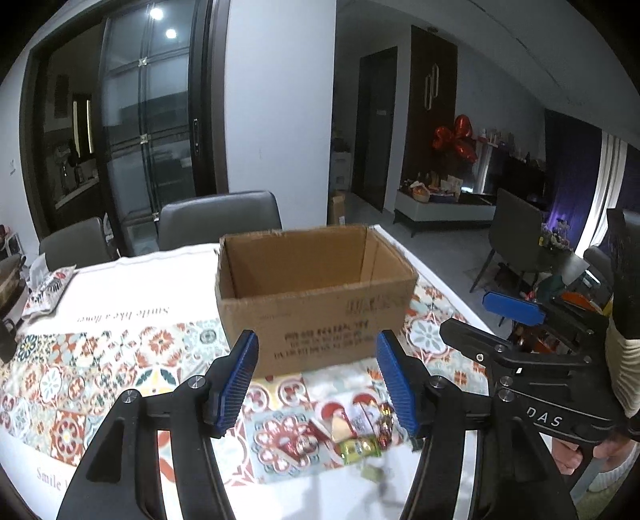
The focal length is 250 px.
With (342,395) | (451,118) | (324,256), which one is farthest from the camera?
(451,118)

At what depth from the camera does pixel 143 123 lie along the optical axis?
37.35 inches

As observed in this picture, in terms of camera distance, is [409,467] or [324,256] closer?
[409,467]

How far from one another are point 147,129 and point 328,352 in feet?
4.94

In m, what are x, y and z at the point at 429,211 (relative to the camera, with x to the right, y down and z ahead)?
(1.121, -0.605, 2.225)

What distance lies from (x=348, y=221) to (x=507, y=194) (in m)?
1.73

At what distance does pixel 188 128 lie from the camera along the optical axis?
3.518 ft

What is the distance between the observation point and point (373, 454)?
0.23 meters

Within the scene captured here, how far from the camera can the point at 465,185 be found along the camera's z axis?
256.6 cm

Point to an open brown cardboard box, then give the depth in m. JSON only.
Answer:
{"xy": [316, 296], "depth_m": 0.246}

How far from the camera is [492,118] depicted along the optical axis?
2.12 metres

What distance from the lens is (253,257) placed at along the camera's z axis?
1.192ft

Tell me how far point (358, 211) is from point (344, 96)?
1794 mm

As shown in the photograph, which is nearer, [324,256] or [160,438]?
[160,438]

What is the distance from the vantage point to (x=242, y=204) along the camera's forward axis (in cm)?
67.4

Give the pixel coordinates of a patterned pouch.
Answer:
(48,292)

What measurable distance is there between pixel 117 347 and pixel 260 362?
0.29 m

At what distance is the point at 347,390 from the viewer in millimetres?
309

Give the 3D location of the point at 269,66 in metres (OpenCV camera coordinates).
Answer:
(-0.248, -1.069, 0.931)
